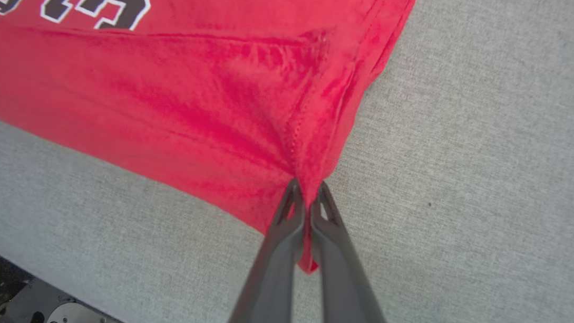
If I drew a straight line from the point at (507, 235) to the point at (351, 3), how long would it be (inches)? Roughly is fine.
6 in
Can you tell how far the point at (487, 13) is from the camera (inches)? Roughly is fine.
6 in
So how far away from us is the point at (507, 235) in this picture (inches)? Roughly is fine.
6 in
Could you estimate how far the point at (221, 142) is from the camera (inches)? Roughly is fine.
6 in
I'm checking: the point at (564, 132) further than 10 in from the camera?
no
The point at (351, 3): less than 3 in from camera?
no
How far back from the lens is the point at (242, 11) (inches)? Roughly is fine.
6 in
